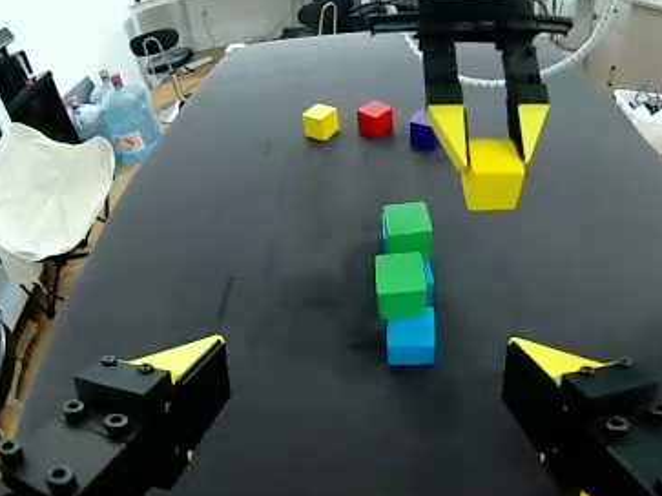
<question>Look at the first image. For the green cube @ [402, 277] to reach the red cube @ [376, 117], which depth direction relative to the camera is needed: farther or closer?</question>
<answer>farther</answer>
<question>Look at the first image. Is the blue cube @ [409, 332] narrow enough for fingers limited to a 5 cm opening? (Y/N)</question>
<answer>Y.</answer>
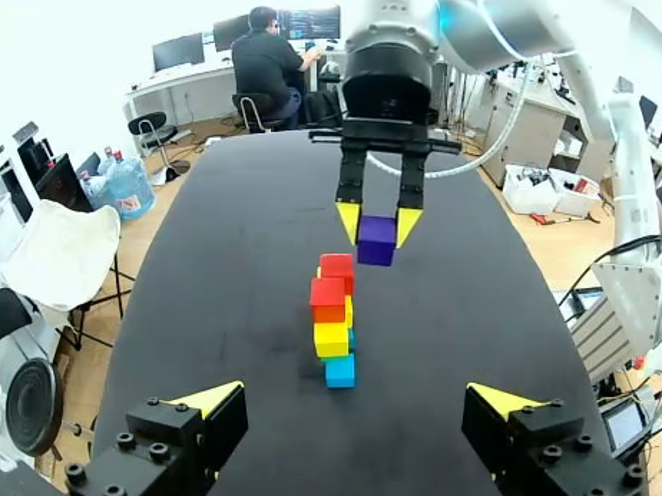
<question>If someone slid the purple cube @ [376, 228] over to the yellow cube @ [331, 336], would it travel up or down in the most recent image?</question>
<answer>down</answer>
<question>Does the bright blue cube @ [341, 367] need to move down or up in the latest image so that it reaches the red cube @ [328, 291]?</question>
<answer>up</answer>
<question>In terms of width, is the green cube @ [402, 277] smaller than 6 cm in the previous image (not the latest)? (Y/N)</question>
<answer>Y.</answer>
